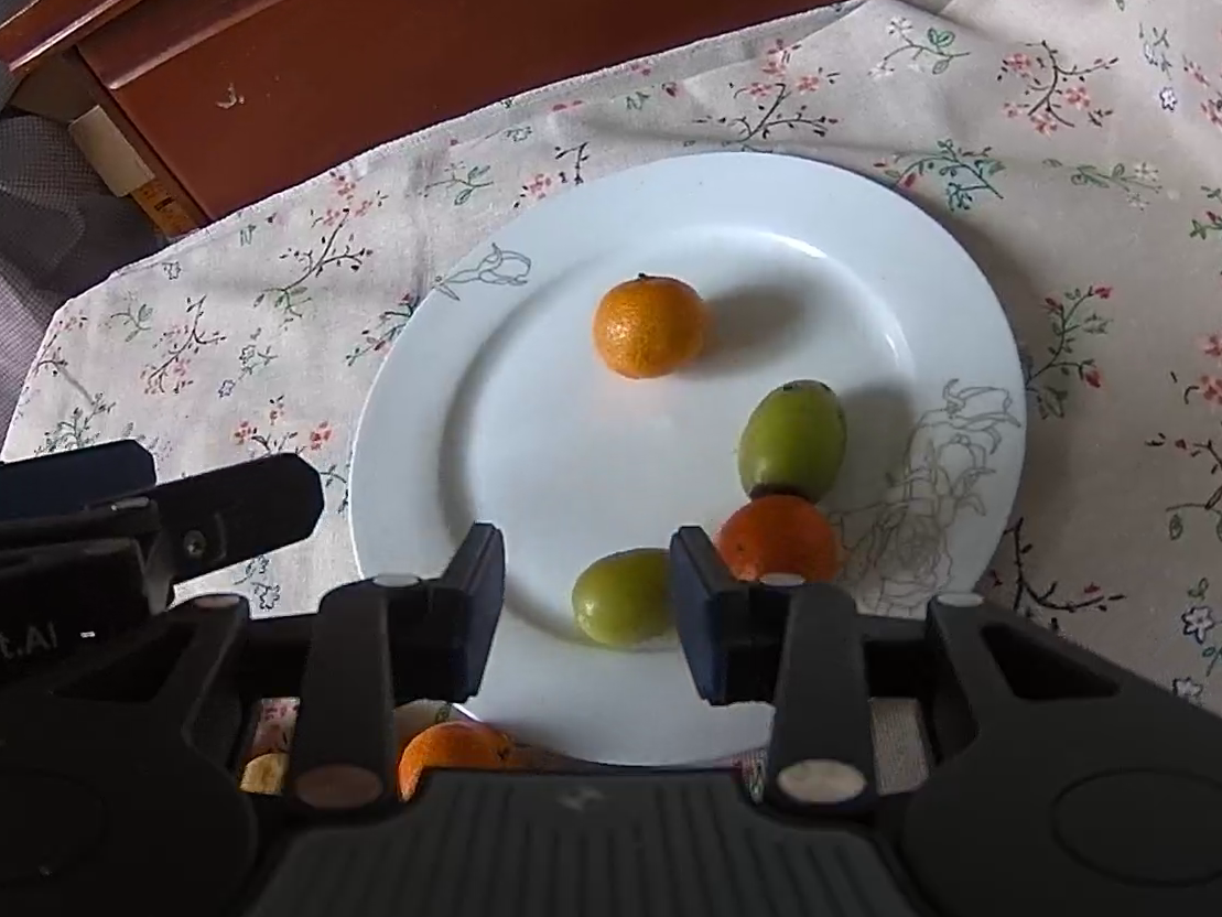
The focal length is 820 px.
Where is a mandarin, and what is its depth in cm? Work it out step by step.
Position in the image: (649, 328)
Opposite edges: (594, 345), (707, 307)
Size in pixels = √((707 − 594)² + (345 − 307)²) = 119 px
Real size ≈ 3.5 cm
Distance from the camera = focal length × real size / size in pixels = 820 × 3.5 / 119 = 24.1 cm
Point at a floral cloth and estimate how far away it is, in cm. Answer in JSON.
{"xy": [1195, 295], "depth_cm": 20.2}
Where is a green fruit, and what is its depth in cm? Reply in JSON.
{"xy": [792, 439], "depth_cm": 19.7}
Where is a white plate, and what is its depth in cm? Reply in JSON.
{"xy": [469, 383], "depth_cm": 27.2}
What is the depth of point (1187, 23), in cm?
19.5
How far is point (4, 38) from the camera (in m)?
0.29
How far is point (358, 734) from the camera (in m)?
0.06
